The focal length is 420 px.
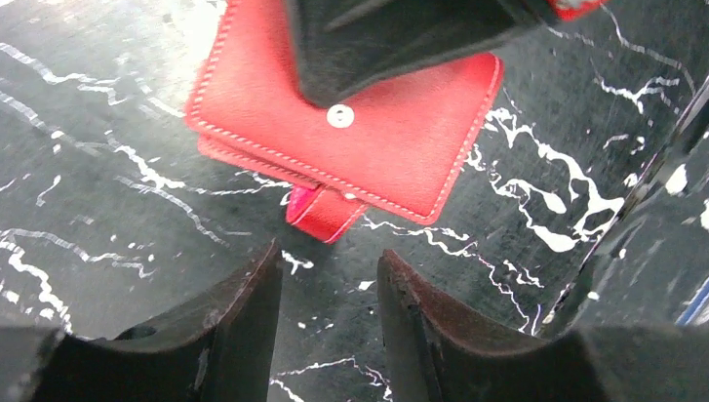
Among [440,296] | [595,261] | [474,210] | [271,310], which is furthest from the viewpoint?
[595,261]

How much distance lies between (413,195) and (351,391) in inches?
4.19

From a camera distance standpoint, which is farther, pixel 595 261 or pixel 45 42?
pixel 595 261

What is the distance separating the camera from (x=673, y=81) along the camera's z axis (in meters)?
0.208

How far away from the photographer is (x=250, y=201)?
0.574ft

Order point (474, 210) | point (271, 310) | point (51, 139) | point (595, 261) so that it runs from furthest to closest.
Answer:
point (595, 261) → point (474, 210) → point (51, 139) → point (271, 310)

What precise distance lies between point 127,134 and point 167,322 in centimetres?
10.4

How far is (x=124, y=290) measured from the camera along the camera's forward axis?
0.562ft

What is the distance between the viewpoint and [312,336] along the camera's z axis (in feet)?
0.639

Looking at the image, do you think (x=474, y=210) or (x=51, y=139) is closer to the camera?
(x=51, y=139)

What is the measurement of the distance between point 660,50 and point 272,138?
186 millimetres

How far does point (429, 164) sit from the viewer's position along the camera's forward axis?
0.166 metres

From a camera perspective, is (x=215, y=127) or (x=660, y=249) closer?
(x=215, y=127)

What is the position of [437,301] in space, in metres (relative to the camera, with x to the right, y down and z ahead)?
(0.019, 0.023, 0.098)

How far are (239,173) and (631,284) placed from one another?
0.212m

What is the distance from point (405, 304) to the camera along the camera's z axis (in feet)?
0.313

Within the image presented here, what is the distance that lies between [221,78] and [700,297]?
0.905 feet

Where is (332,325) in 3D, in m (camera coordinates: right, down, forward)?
(-0.011, 0.058, 0.196)

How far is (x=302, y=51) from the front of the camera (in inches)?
4.93

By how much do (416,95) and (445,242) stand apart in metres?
0.073

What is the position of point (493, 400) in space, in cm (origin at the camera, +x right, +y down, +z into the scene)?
(1.7, 2.4, 5.1)

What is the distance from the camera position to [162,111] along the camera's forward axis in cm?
16.0

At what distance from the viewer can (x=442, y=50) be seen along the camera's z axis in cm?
10.8
